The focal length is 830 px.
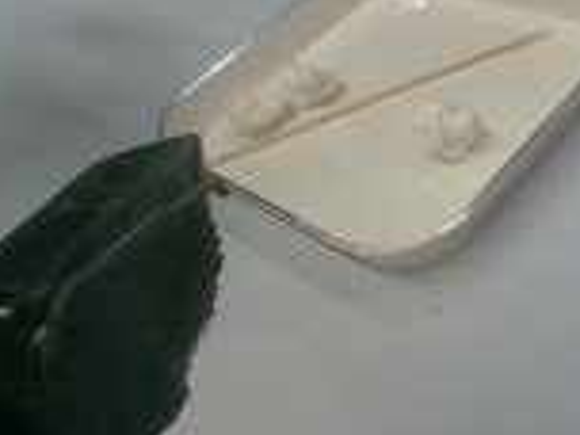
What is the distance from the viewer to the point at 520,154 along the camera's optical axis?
253mm

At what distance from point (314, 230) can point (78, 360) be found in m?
0.197

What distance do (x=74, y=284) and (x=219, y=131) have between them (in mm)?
284

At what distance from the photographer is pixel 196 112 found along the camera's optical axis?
349 millimetres

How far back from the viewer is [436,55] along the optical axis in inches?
13.12

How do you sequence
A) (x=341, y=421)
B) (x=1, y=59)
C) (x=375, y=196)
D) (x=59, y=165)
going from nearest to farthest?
1. (x=341, y=421)
2. (x=375, y=196)
3. (x=59, y=165)
4. (x=1, y=59)

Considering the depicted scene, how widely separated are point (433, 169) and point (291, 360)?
0.082 metres

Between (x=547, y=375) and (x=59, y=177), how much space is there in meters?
0.232

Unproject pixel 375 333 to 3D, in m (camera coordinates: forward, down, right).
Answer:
(0.252, 0.035, 0.026)

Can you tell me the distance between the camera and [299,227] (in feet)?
0.896

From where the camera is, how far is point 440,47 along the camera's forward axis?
33.7 centimetres

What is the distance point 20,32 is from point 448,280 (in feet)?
1.091

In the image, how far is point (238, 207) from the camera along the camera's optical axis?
316 mm

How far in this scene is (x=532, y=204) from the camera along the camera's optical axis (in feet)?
0.857

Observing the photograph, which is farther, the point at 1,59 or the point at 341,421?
the point at 1,59

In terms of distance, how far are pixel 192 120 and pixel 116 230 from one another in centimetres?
27.5

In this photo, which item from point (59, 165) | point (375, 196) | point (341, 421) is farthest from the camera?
point (59, 165)

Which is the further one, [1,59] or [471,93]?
[1,59]

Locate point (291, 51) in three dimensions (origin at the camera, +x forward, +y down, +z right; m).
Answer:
(0.368, -0.073, 0.002)

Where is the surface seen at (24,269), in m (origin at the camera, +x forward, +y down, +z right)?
(0.071, 0.004, -0.020)

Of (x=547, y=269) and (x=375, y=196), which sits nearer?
(x=547, y=269)

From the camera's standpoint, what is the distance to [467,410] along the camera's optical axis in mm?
222

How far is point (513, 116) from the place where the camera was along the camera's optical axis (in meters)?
0.290
